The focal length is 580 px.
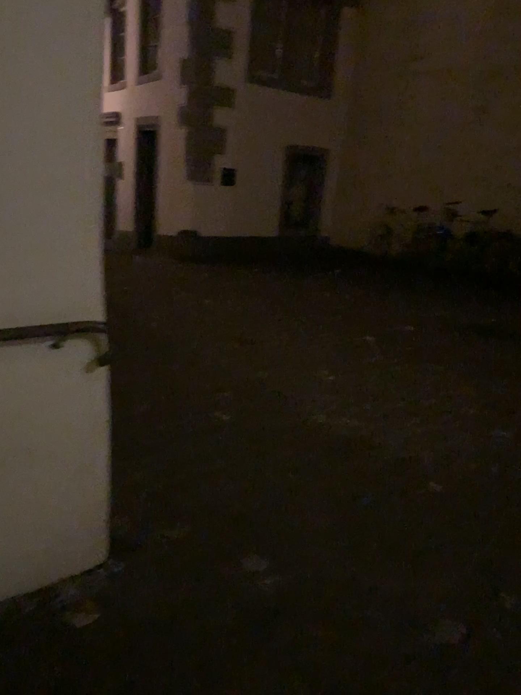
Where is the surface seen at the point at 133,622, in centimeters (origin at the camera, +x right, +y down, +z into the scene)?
(-38, 85, 173)

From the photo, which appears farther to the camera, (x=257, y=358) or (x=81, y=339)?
(x=257, y=358)

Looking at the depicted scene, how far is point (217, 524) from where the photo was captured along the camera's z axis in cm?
221

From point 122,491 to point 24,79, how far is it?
1567mm

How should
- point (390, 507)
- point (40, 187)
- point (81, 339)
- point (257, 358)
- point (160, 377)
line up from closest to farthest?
point (40, 187) < point (81, 339) < point (390, 507) < point (160, 377) < point (257, 358)

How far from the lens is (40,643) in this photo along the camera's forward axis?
5.44ft

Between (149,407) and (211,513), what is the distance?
104 cm

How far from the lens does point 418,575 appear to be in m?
2.00

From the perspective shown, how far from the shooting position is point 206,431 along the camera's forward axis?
2.96 meters

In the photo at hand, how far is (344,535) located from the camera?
221cm

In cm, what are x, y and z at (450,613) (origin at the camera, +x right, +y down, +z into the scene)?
(61, 87, 184)

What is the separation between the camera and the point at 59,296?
164 centimetres

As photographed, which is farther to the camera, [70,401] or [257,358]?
[257,358]

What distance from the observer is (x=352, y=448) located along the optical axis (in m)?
2.97

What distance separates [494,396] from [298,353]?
144 cm

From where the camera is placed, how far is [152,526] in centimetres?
216

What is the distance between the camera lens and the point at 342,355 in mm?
4500

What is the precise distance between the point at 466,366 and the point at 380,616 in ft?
9.71

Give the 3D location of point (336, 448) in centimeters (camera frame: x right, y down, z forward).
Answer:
(39, 55, 295)

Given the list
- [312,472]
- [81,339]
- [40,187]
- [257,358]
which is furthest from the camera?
[257,358]

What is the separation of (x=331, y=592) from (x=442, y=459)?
126 centimetres

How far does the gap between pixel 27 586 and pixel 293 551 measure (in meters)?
0.90

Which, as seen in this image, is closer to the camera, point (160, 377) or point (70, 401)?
point (70, 401)
